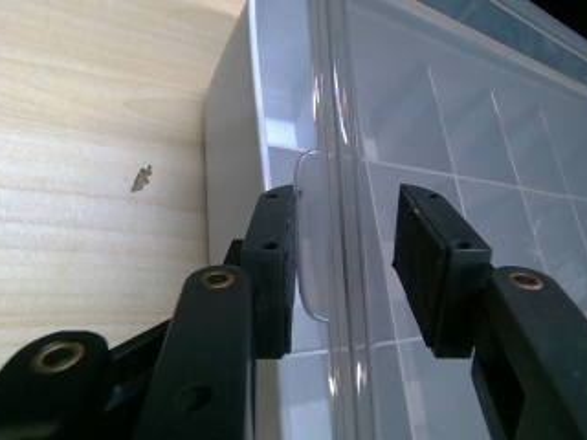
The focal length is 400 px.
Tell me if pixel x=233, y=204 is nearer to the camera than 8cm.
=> No
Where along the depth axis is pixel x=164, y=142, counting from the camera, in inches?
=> Roughly 7.9in
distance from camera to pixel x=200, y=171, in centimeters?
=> Roughly 20.5cm
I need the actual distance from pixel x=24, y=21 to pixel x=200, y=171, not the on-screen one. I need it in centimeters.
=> Roughly 10.3cm
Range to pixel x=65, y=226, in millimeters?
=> Roughly 169mm
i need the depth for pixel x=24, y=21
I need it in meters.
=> Roughly 0.190m
